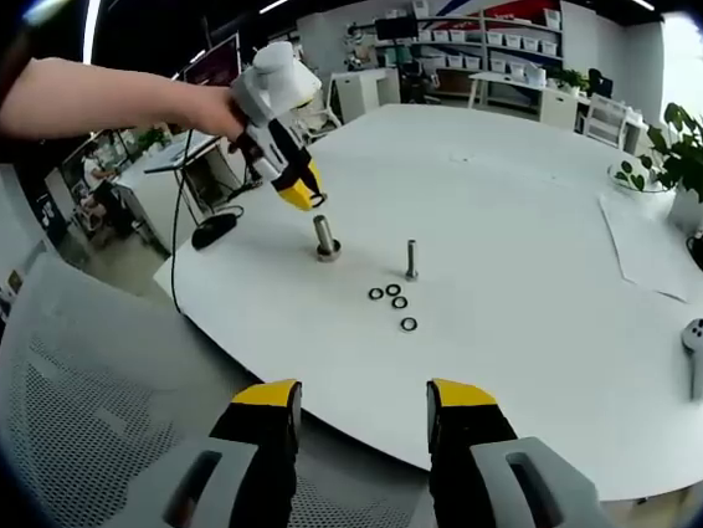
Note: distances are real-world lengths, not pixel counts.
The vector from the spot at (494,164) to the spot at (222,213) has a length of 65.8 cm.
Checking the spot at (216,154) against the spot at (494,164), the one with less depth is the spot at (494,164).
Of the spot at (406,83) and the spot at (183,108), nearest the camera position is the spot at (183,108).
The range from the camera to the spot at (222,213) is 57.2 cm.
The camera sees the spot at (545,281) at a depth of 28.0 cm.
